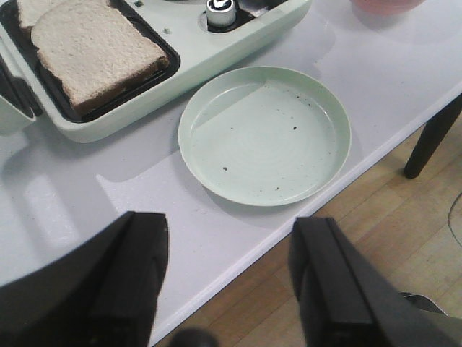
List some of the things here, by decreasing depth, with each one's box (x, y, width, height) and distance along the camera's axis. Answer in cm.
light green plate: [178, 67, 173, 139]; 39.4 cm
bread slice: [31, 0, 137, 115]; 35.6 cm

